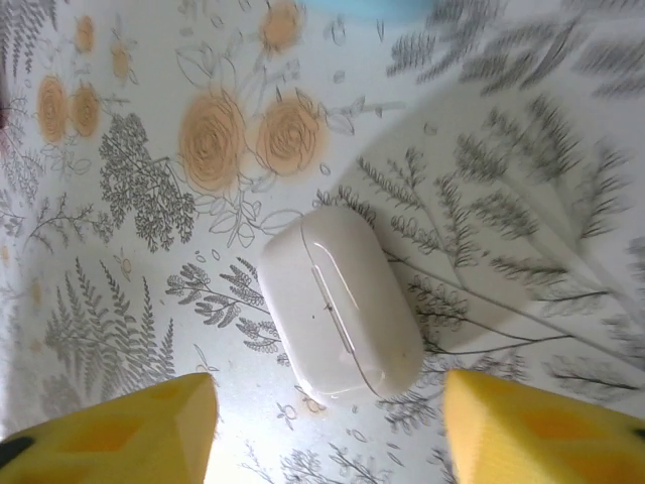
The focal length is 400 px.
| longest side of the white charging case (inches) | 2 |
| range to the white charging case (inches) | 4 |
